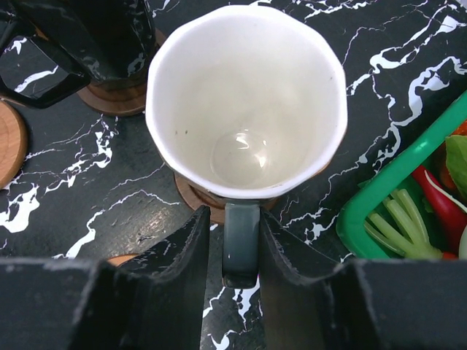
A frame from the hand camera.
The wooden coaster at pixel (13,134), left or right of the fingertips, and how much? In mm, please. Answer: 177 millimetres left, more or less.
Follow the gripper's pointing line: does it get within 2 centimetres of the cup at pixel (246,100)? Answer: No
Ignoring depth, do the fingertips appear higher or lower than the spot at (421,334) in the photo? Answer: In the photo, the fingertips appear higher than the spot at (421,334).
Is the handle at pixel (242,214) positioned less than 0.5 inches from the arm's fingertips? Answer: No
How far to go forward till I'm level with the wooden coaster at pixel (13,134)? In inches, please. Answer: Approx. 3.6 inches.
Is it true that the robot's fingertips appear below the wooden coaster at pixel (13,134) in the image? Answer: Yes.
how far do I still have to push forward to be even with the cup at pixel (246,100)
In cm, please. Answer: I'd say 4.6 centimetres.
